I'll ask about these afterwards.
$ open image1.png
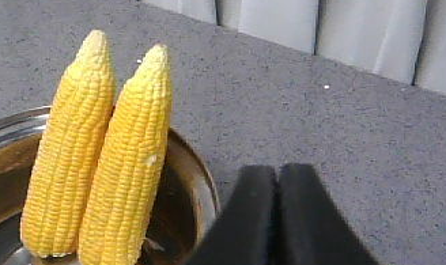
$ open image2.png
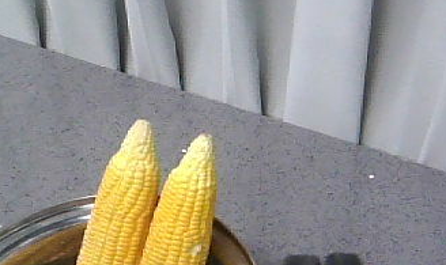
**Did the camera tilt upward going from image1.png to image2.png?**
yes

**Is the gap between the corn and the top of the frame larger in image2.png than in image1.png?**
yes

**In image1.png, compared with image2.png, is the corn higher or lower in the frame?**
higher

